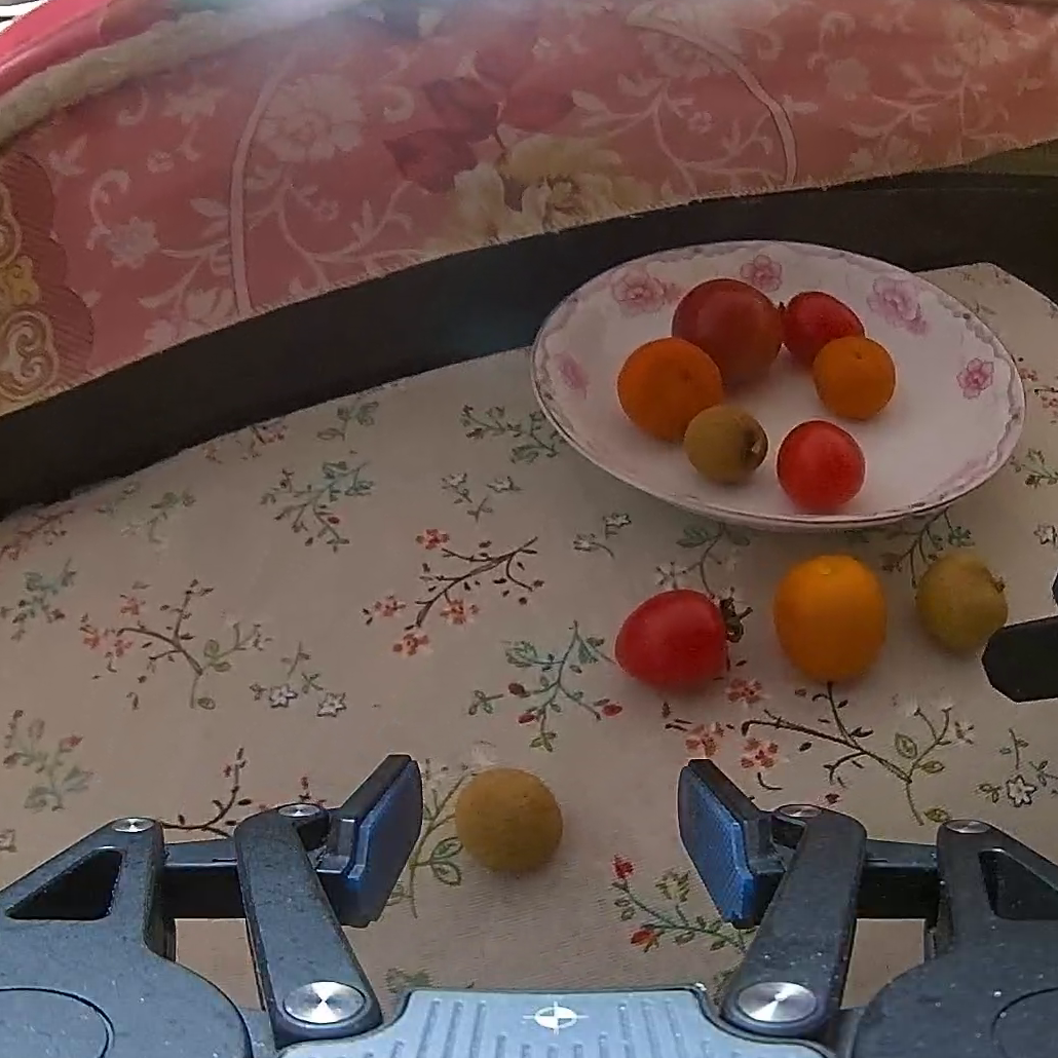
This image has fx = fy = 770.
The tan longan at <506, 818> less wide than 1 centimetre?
No.
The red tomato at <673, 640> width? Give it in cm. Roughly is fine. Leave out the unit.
3
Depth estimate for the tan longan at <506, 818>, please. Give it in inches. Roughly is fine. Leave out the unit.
7
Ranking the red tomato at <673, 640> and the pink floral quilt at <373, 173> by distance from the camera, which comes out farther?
pink floral quilt
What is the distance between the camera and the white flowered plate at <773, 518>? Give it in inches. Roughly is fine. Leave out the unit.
8
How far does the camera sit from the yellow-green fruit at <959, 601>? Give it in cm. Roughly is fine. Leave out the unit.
20
